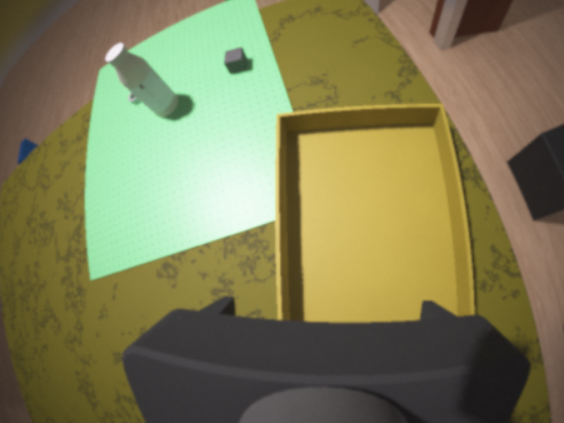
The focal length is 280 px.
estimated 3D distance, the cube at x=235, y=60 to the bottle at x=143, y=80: 13.7 centimetres
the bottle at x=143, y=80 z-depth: 32.5 centimetres
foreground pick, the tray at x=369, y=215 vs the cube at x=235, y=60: The tray
